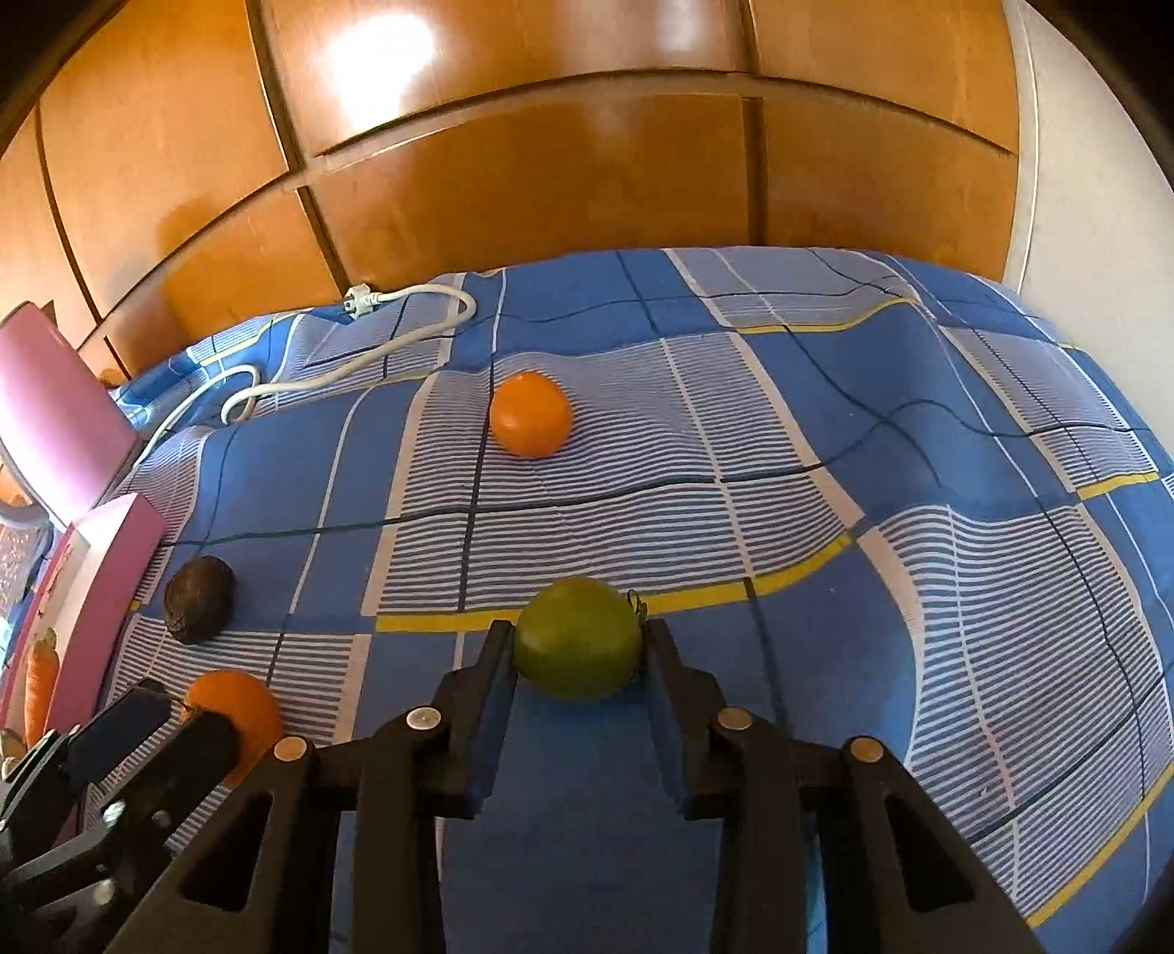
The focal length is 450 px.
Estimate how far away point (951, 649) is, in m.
0.093
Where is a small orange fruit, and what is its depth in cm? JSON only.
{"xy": [532, 415], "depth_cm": 17.0}
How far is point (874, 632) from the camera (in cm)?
9.0
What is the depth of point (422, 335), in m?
0.262
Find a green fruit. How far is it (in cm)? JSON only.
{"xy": [577, 637], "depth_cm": 10.3}
